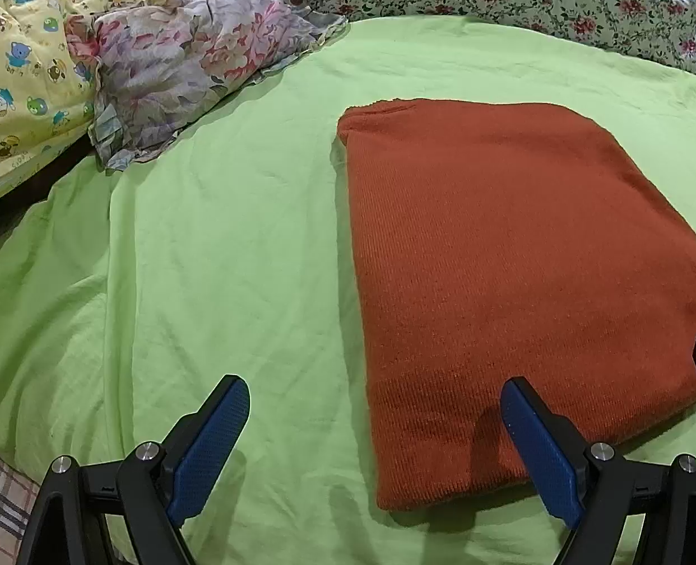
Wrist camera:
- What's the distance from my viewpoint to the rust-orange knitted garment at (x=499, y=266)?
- The camera is separated from the rust-orange knitted garment at (x=499, y=266) by 16.1 centimeters.
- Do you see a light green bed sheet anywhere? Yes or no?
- Yes.
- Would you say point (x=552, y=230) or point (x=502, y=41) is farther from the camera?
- Between point (x=552, y=230) and point (x=502, y=41), the object deeper in the scene is point (x=502, y=41).
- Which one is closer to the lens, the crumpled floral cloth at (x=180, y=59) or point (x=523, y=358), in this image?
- Between the crumpled floral cloth at (x=180, y=59) and point (x=523, y=358), the one closer to the camera is point (x=523, y=358).
